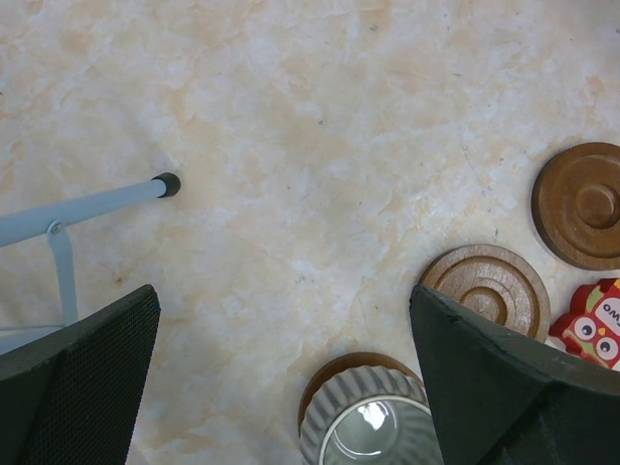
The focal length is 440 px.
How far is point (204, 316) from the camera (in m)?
0.355
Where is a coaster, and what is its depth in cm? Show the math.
Location: (598, 197)
Endpoints: (598, 143), (598, 269)
Size in the image = 269 - 143 = 126 px
True size ≈ 10.7 cm
Distance from the camera = focal length · true size / size in the image = 440 · 10.7 / 126 = 37.4 cm
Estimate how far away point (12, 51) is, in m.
0.374
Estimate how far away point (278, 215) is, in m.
0.365
